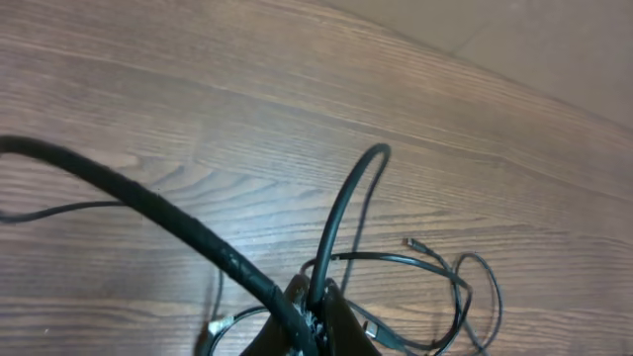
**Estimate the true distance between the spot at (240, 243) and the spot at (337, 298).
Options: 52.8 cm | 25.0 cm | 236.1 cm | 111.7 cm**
25.0 cm

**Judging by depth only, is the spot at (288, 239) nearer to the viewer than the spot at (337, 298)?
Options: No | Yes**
No

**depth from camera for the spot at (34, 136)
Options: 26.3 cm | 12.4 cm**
26.3 cm

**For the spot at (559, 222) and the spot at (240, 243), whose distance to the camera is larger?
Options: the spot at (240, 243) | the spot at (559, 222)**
the spot at (559, 222)

